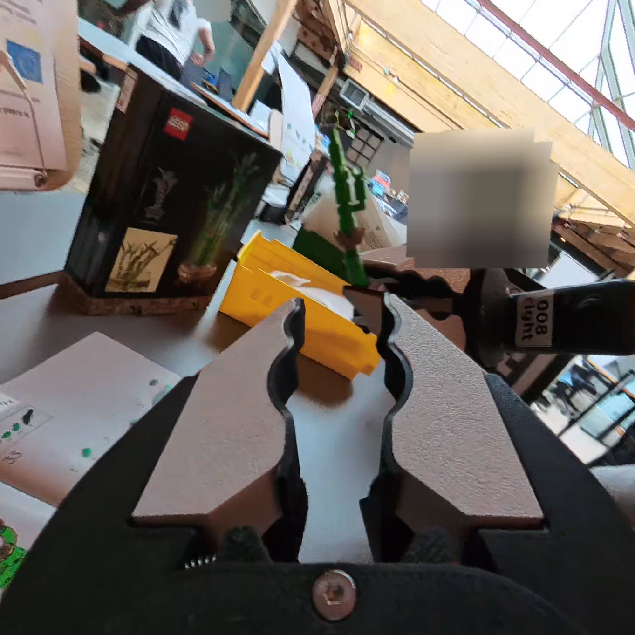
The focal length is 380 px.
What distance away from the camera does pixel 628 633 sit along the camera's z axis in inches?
1.75

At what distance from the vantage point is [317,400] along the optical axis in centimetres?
56.8

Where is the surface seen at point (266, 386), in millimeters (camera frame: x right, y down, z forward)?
(-12, 17, 92)

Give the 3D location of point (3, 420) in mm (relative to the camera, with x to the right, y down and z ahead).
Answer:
(-236, 80, 302)

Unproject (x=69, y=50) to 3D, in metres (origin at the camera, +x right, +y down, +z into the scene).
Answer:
(-0.227, -0.246, 0.380)

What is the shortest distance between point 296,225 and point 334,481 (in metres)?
1.022

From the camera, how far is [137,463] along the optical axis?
74 millimetres

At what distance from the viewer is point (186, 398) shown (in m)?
0.090

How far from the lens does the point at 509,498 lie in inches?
2.43

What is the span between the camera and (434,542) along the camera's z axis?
56 mm

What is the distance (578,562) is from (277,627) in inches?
1.77

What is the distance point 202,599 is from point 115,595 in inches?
0.58

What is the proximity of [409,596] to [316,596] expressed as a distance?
0.013 meters

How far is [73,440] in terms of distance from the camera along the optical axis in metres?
0.319

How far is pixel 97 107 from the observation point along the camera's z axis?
166.06 inches

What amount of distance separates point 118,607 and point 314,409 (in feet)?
1.651

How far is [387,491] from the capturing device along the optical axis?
75 mm
